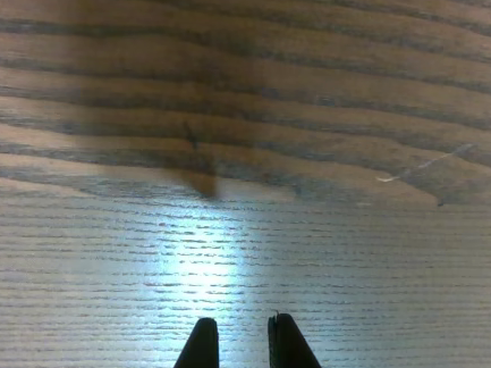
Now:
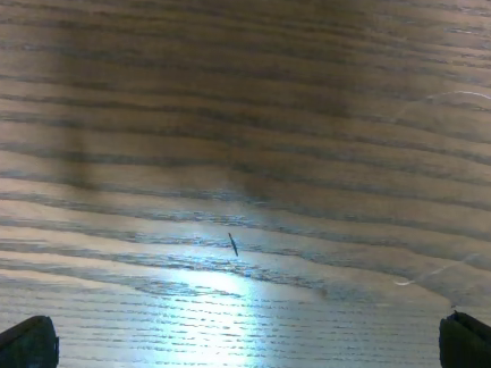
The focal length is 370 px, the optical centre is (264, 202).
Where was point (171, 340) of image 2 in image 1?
[128, 248]
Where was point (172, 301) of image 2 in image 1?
[125, 204]
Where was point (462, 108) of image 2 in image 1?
out of view
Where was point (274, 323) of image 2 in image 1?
[243, 226]
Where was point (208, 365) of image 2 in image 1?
[171, 275]
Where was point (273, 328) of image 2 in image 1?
[243, 233]
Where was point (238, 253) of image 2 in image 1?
[198, 146]
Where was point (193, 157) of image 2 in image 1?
[134, 24]
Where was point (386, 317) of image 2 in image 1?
[367, 218]
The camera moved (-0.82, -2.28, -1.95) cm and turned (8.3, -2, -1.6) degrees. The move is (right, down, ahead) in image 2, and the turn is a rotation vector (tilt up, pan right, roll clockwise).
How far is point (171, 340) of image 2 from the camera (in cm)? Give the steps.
Same point in image 1: (128, 248)
Lens distortion: small
Without the rotation = (128, 248) rotated by (-8.3, 2, 1.6) degrees = (137, 299)
Shift in y = 299 - 340 = -41 px
Pixels from centre = 299 - 202 = 97 px
Depth = (focal length * move down - pixels from centre * move ahead) / shift = (370 * (-2.28) - 97 * (-1.95)) / (-41) = (-843.6 - (-189.15)) / (-41) = -654.45 / (-41) = 16.0 cm
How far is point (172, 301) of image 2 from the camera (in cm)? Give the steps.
Same point in image 1: (125, 204)
Lens distortion: small
Without the rotation = (125, 204) rotated by (-8.3, 2, 1.6) degrees = (137, 254)
Shift in y = 254 - 301 = -47 px
Pixels from centre = 254 - 202 = 52 px
Depth = (focal length * move down - pixels from centre * move ahead) / shift = (370 * (-2.28) - 52 * (-1.95)) / (-47) = (-843.6 - (-101.4)) / (-47) = -742.2 / (-47) = 15.8 cm
